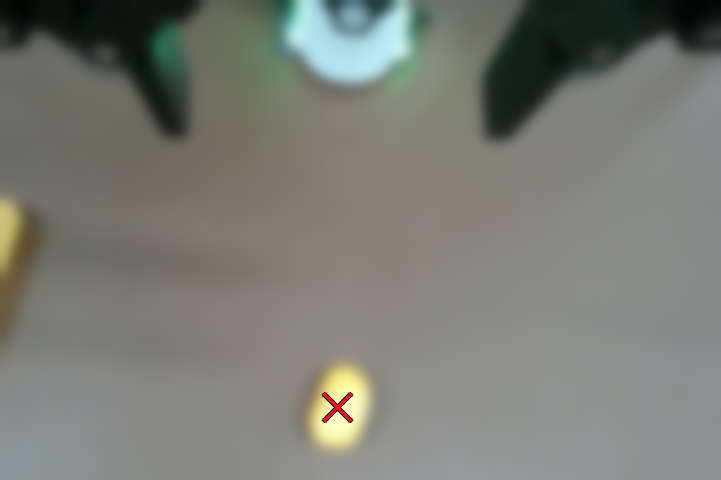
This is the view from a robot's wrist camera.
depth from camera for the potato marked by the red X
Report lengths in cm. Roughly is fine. 55 cm.
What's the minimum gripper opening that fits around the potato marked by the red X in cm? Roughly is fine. 6 cm.
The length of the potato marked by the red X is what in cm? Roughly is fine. 10 cm.
